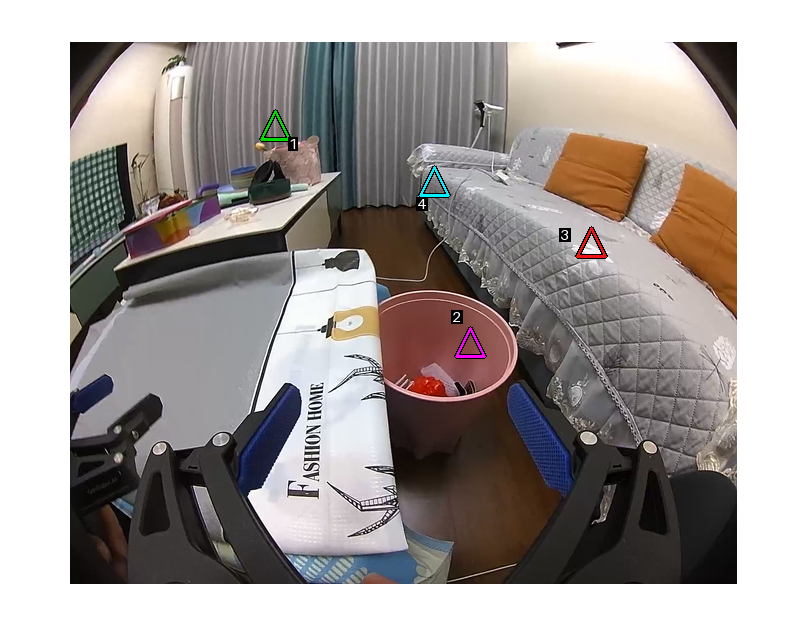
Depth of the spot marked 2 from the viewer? 0.493 m
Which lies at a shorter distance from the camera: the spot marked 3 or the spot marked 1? The spot marked 3
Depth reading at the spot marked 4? 1.242 m
